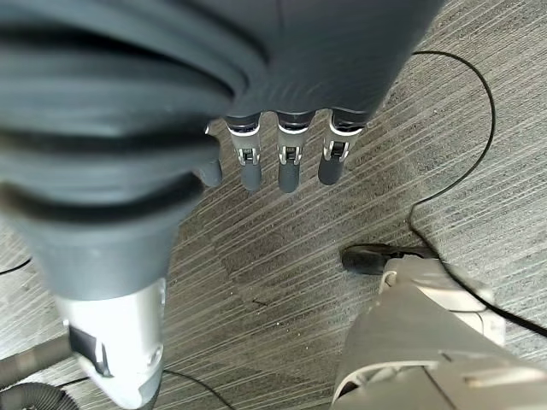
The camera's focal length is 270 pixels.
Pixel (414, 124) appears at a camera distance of 522 millimeters.
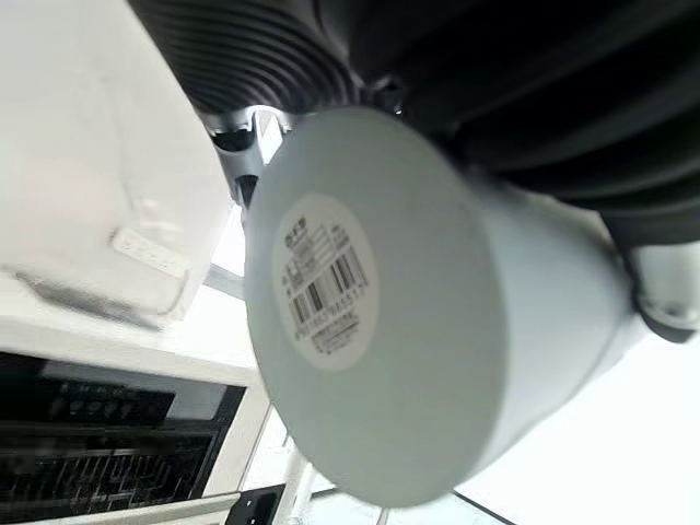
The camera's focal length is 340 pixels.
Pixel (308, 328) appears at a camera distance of 85 millimeters.
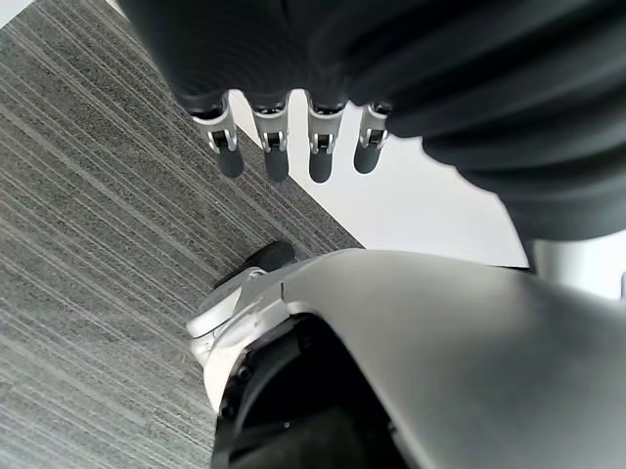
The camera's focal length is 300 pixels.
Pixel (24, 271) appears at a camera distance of 517 millimeters.
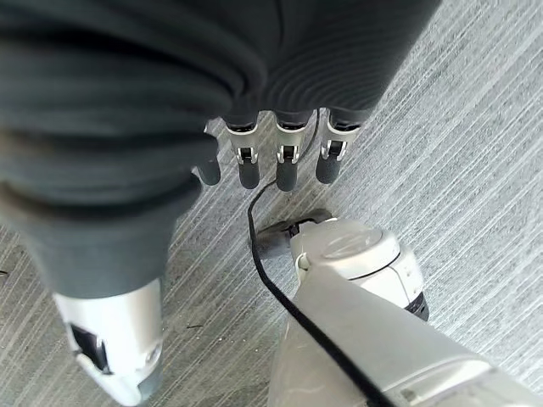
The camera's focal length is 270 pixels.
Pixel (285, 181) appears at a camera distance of 203 millimeters.
